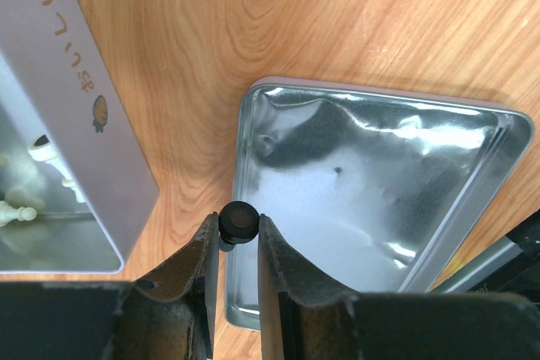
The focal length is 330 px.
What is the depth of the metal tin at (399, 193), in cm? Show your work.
Real span ≈ 12.6 cm
Edges: (236, 173), (487, 204)
Span in the image = √((487 - 236)² + (204 - 173)²) = 253 px
Depth = focal length · real span / span in the image = 330 · 12.6 / 253 = 16.4 cm
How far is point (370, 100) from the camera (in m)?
0.137
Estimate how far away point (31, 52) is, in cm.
10.3
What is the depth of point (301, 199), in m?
0.176
